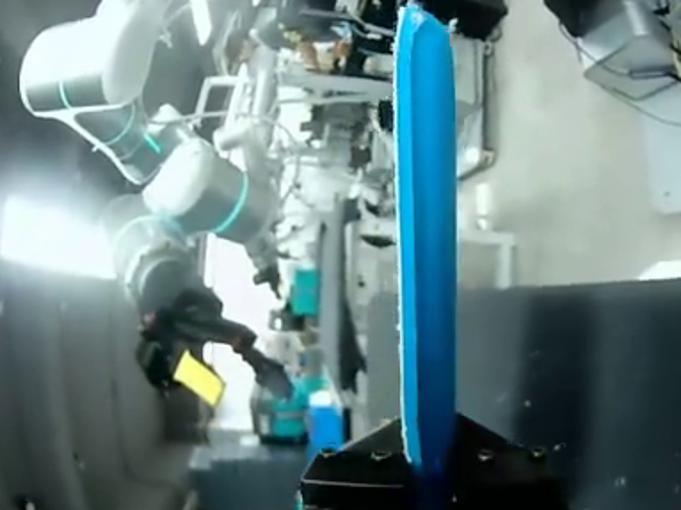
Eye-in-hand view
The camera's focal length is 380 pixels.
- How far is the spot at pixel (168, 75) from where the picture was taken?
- around 156.3 inches
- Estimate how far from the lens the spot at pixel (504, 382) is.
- around 9.3 inches
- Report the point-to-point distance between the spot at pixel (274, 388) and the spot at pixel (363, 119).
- around 159.4 inches
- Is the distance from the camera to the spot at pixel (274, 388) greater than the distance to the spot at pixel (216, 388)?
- yes
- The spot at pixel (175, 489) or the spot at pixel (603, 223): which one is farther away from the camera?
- the spot at pixel (175, 489)
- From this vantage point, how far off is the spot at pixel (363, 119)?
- around 158.9 inches
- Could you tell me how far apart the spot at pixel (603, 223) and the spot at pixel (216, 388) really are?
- around 45.2 inches
